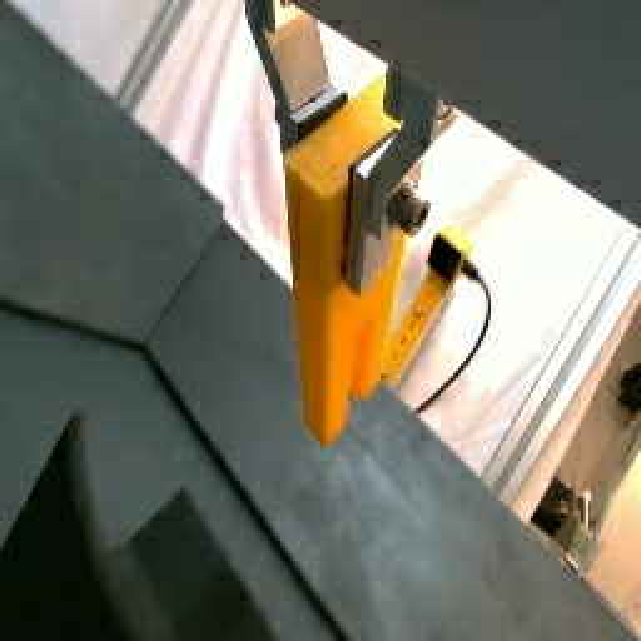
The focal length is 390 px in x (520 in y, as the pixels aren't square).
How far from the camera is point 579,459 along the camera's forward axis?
13.129 feet

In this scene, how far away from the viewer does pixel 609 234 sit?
0.503 m

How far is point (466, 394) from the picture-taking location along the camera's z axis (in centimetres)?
53.4

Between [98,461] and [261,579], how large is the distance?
142 mm

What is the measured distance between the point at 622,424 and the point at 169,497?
17.050 feet

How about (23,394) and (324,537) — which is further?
(324,537)

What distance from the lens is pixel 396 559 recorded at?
0.360 meters

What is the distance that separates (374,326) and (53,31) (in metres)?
0.913

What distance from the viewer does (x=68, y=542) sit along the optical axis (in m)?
0.151

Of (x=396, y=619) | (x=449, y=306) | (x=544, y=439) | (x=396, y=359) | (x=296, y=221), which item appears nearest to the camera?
(x=296, y=221)

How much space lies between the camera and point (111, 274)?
419mm

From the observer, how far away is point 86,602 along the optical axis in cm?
14.3

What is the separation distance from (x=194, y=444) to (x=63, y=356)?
131mm

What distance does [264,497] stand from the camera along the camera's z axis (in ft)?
1.230

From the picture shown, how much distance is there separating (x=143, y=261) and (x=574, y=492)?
453.1 cm

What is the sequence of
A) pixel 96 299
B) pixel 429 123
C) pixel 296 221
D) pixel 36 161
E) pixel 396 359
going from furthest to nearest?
pixel 396 359 → pixel 96 299 → pixel 36 161 → pixel 296 221 → pixel 429 123

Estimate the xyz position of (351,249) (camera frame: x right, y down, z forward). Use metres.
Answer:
(0.013, -0.019, 0.131)

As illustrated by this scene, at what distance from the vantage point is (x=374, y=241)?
130 mm

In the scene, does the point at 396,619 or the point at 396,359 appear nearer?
the point at 396,619

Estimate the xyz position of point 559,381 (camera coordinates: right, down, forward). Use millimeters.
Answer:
(291, 52, 458)

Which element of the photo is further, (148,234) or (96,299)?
(148,234)

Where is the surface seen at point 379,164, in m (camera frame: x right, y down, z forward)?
(0.019, -0.034, 0.111)

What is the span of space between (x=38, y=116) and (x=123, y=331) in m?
0.173
